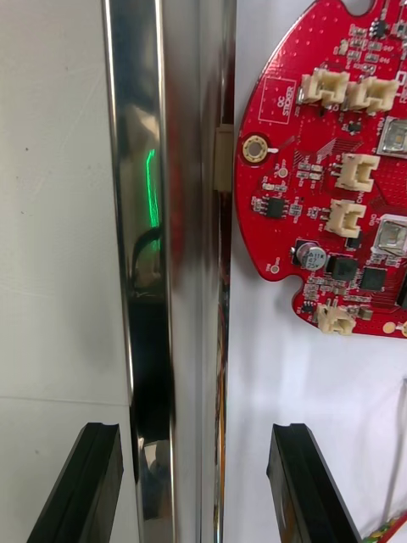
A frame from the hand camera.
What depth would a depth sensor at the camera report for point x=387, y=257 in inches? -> 3.5 in.
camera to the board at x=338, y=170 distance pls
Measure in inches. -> 3.2 in.
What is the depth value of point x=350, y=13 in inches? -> 2.8 in.
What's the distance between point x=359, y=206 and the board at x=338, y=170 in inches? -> 0.4 in.
